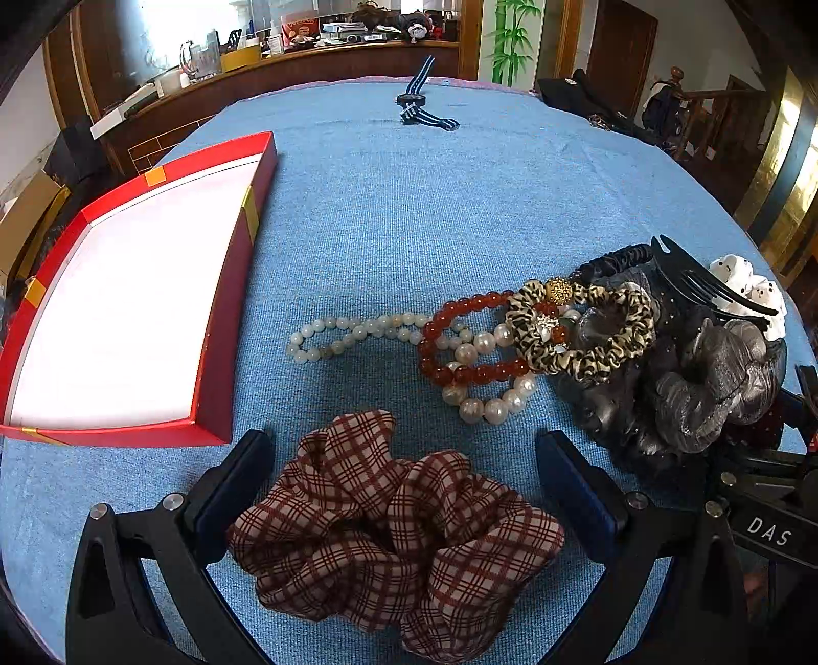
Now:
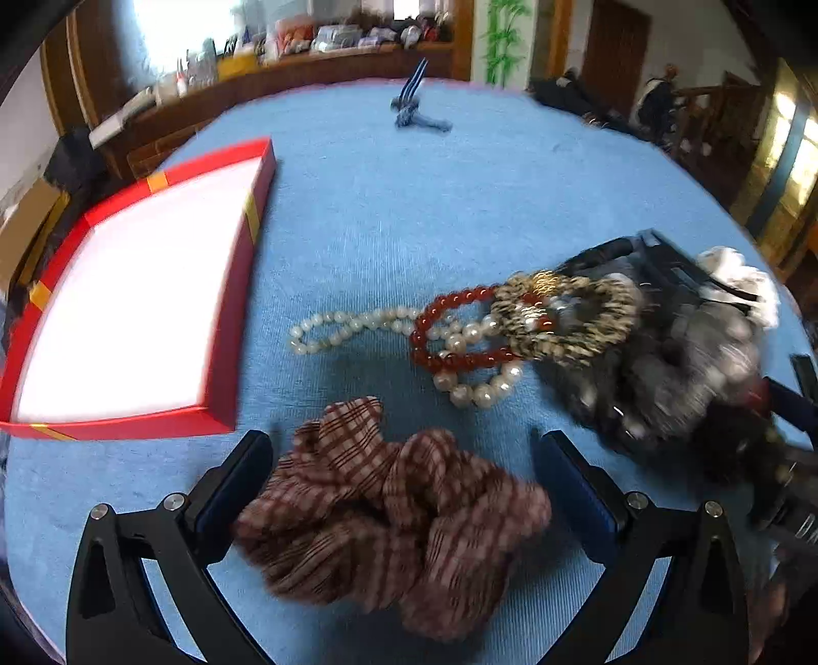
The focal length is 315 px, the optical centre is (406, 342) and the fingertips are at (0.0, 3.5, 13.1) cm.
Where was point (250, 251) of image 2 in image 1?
[248, 251]
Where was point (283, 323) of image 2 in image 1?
[283, 328]
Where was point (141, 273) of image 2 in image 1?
[133, 271]
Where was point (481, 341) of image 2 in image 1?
[493, 352]
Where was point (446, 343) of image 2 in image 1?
[455, 353]
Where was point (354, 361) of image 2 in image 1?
[357, 371]
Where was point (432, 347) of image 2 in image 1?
[441, 357]
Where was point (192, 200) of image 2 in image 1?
[191, 197]
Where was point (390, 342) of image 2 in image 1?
[396, 351]
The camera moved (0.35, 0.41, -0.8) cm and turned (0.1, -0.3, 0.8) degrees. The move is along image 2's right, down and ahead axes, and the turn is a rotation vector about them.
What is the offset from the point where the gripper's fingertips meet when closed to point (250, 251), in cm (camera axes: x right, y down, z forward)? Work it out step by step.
Same point in image 1: (248, 251)
Lens distortion: too large to triangulate
Estimated depth ≈ 17.1 cm
Right of the camera ≈ -9.6 cm
Down from the camera ≈ -5.6 cm
From the fingertips = (right, down, depth) − fingertips = (-9.6, -5.6, 17.1) − (0.0, 3.5, 13.1) = (-9.6, -9.1, 4.0) cm
Between the fingers? no
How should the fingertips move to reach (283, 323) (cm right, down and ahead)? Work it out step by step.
Same point in image 1: (283, 328)
Lens distortion: small
With the camera's turn undone = (283, 328) rotated by (-0.1, 0.3, -0.8) degrees = (285, 330)
Shift in y = 330 − 323 = 7 px, too small to triangulate
Estimated depth ≈ 14.9 cm
Right of the camera ≈ -6.1 cm
Down from the camera ≈ -0.9 cm
From the fingertips = (right, down, depth) − fingertips = (-6.1, -0.9, 14.9) − (0.0, 3.5, 13.1) = (-6.1, -4.4, 1.8) cm
Between the fingers? no
